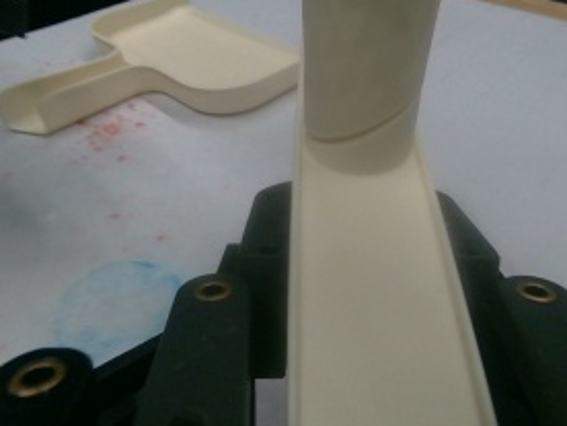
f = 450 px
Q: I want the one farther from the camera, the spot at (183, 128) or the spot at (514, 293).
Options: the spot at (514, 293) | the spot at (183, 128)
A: the spot at (183, 128)
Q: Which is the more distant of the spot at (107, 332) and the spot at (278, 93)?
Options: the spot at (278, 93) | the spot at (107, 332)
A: the spot at (278, 93)
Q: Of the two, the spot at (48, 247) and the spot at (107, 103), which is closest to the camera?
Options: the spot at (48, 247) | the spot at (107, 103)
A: the spot at (48, 247)
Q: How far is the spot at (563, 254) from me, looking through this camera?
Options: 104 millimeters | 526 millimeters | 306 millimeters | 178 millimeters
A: 178 millimeters
